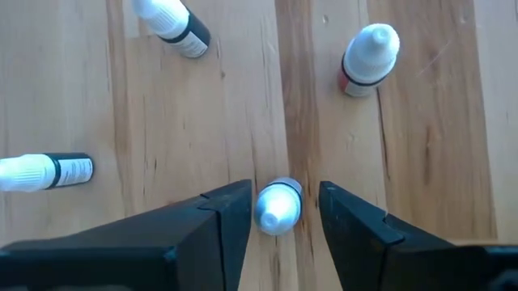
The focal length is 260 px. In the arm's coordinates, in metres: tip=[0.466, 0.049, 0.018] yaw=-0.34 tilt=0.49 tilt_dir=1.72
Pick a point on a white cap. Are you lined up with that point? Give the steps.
White cap: at (279, 200)
Spot straight below the gripper: (289, 190)
Gap right in the picture ~ -0.003 m
Gap up in the picture ~ -0.004 m
Picture right, in the arm's axes = (cos(yaw), sin(yaw)) = (cos(-0.34), sin(-0.34)) = (0.943, -0.333)
Picture up, in the arm's axes = (-sin(yaw), cos(yaw)) = (0.333, 0.943)
Move = gap right * picture right + gap up * picture up = -0.003 * (0.943, -0.333) + (-0.004) * (0.333, 0.943) = (-0.004, -0.003) m
New position = tip + move = (0.466, 0.049) + (-0.004, -0.003) = (0.462, 0.046) m
Length of the move = sqrt((-0.004)**2 + (-0.003)**2) = 0.005 m
Lined up (within 0.02 m)? 0.005 < 0.02, so yes
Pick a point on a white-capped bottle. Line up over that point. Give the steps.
White-capped bottle: at (173, 23)
Spot straight below the gripper: (289, 190)
Gap right in the picture ~ -0.047 m
Gap up in the picture ~ 0.070 m
Picture right, in the arm's axes = (cos(yaw), sin(yaw)) = (cos(-0.34), sin(-0.34)) = (0.943, -0.333)
Picture up, in the arm's axes = (-sin(yaw), cos(yaw)) = (0.333, 0.943)
Move = gap right * picture right + gap up * picture up = -0.047 * (0.943, -0.333) + 0.070 * (0.333, 0.943) = (-0.021, 0.082) m
New position = tip + move = (0.466, 0.049) + (-0.021, 0.082) = (0.445, 0.131) m
Length of the move = sqrt((-0.021)**2 + 0.082**2) = 0.085 m
Already lined up (within 0.02 m)? 0.085 >= 0.02, so no
